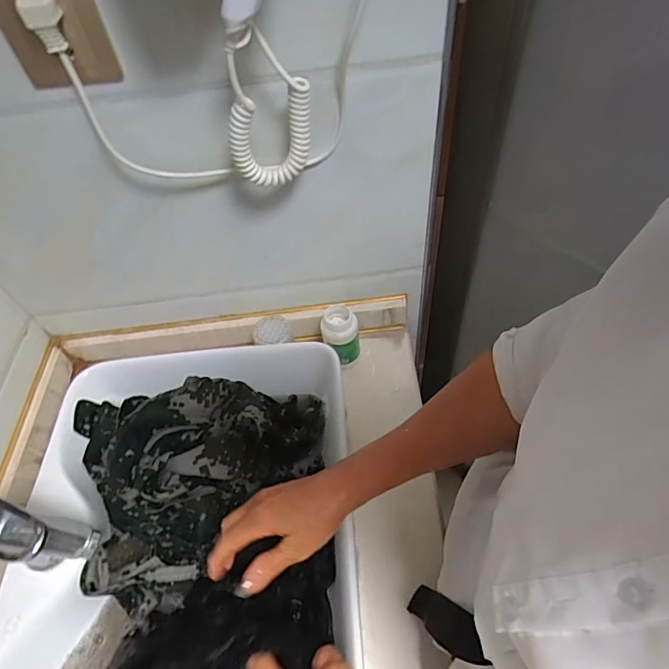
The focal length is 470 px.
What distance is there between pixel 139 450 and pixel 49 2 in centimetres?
42.3

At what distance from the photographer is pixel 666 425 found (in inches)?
8.55

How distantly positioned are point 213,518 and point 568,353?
0.429 metres

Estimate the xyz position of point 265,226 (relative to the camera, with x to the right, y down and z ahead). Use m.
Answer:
(-0.092, -0.145, 0.634)

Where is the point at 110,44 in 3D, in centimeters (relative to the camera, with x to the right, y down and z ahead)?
(-20.3, -26.3, 43.2)

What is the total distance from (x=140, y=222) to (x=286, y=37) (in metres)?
0.291

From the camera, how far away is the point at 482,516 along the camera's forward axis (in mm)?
431

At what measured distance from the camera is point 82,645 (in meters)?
0.513

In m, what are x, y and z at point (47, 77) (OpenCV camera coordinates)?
(-0.269, -0.240, 0.446)

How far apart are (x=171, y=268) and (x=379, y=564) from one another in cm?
48.9

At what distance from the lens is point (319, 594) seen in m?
0.486

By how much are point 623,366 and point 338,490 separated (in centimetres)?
26.3

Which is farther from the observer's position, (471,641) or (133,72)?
(133,72)

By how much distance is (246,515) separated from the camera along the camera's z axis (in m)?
0.434

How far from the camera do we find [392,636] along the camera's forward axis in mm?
559

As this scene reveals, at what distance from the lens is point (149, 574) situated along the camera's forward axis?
1.702 ft

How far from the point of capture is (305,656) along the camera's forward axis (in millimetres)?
409

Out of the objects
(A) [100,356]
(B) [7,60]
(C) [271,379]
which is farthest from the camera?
(A) [100,356]

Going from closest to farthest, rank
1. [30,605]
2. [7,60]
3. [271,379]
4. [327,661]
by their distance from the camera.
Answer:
[327,661] < [7,60] < [30,605] < [271,379]

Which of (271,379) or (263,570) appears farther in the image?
(271,379)

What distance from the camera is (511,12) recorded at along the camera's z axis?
59.5cm

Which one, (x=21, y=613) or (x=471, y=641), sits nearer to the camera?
(x=471, y=641)

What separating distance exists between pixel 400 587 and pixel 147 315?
53.7 centimetres
